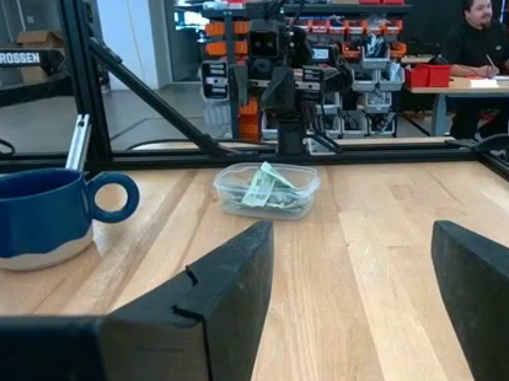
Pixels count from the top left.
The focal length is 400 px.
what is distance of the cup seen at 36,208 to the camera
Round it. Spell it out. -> forty-one centimetres
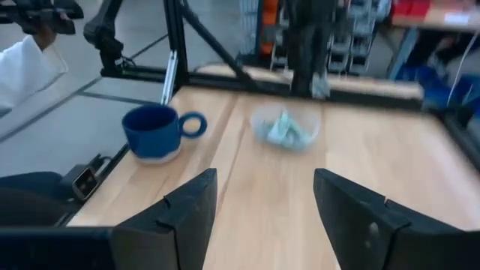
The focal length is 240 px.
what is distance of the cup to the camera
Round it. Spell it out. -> fifty-one centimetres
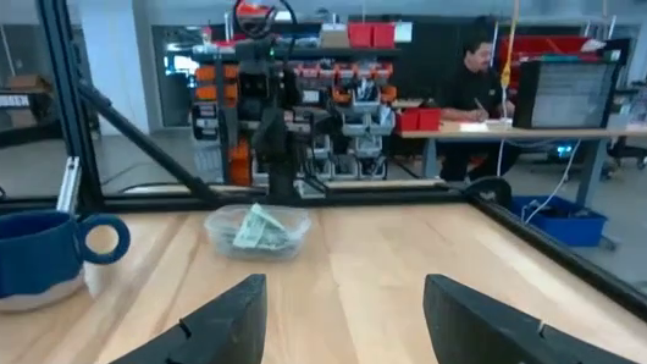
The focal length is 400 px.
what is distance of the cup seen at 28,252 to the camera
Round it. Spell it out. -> forty-one centimetres
